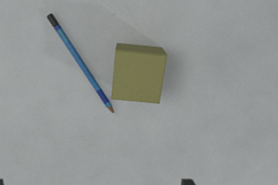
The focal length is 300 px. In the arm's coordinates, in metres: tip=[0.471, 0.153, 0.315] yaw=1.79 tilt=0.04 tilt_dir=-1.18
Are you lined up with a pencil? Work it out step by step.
Pencil: at (79, 61)
Where the gripper would land: (114, 64)
Error right in the picture ≈ -0.039 m
Error up in the picture ≈ 0.006 m
Picture right, in the arm's axes = (cos(yaw), sin(yaw)) = (cos(1.79), sin(1.79)) = (-0.217, 0.976)
Picture up, in the arm's axes = (-sin(yaw), cos(yaw)) = (-0.976, -0.217)
Move = error right × picture right + error up × picture up = -0.039 × (-0.217, 0.976) + 0.006 × (-0.976, -0.217) = (0.003, -0.039) m
New position = tip + move = (0.471, 0.153) + (0.003, -0.039) = (0.474, 0.114) m
Length of the move = √(0.003² + (-0.039)²) = 0.039 m
Lined up (within 0.02 m)? 0.039 ≥ 0.02, so no
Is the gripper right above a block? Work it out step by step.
Block: at (138, 73)
Where the gripper would land: (114, 64)
Error right in the picture ≈ 0.025 m
Error up in the picture ≈ 0.003 m
Picture right, in the arm's axes = (cos(yaw), sin(yaw)) = (cos(1.79), sin(1.79)) = (-0.217, 0.976)
Picture up, in the arm's axes = (-sin(yaw), cos(yaw)) = (-0.976, -0.217)
Move = error right × picture right + error up × picture up = 0.025 × (-0.217, 0.976) + 0.003 × (-0.976, -0.217) = (-0.008, 0.024) m
New position = tip + move = (0.471, 0.153) + (-0.008, 0.024) = (0.463, 0.177) m
Length of the move = √((-0.008)² + 0.024²) = 0.025 m
Lined up (within 0.02 m)? 0.025 ≥ 0.02, so no
